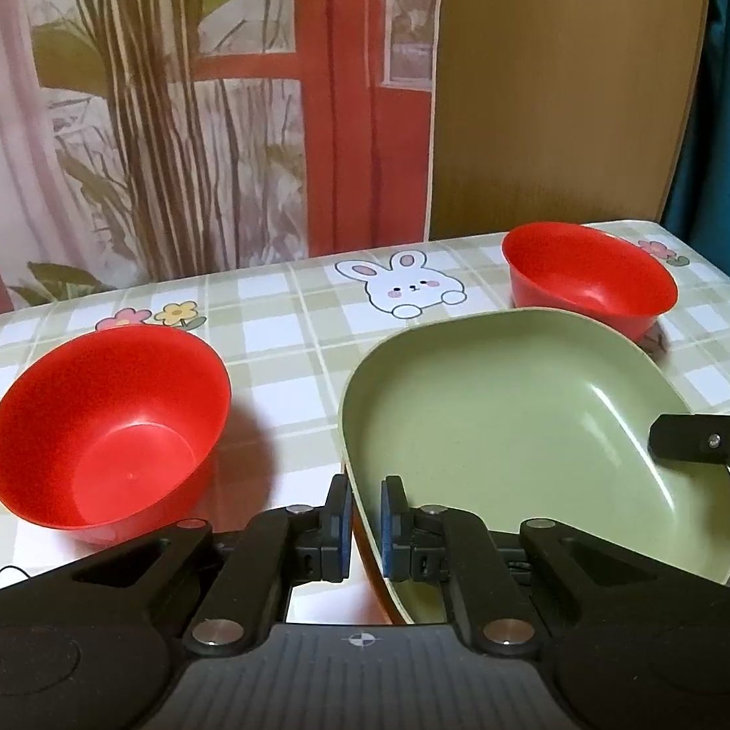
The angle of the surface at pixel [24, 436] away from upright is 24 degrees.
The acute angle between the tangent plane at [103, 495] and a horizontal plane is 5 degrees.
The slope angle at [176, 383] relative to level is 65 degrees.
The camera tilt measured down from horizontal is 41 degrees.
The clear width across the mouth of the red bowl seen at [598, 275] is 10.8cm.
